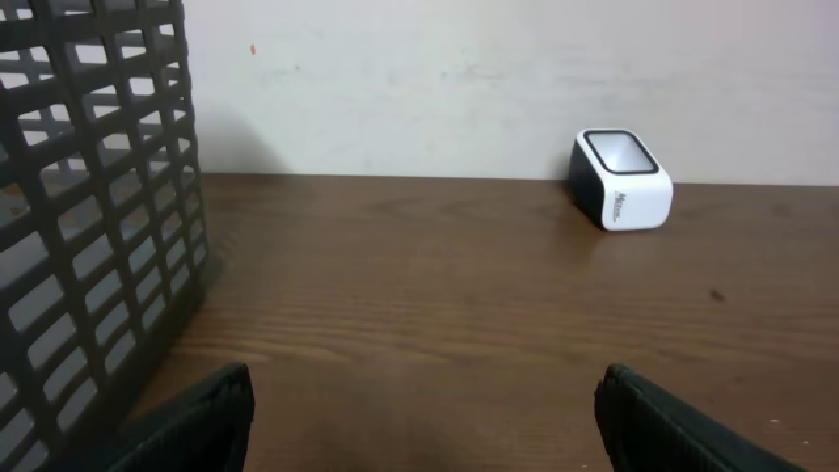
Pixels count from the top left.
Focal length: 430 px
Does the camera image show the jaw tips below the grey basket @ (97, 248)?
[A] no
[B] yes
[B]
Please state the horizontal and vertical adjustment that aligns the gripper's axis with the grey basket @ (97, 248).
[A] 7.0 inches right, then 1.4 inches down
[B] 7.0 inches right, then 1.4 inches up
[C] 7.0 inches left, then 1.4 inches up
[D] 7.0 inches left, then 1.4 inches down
[D]
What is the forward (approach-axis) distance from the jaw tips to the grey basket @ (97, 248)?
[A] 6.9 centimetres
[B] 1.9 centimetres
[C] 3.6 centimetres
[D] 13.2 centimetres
[D]
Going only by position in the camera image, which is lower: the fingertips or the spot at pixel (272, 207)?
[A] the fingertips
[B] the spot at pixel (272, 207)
[A]
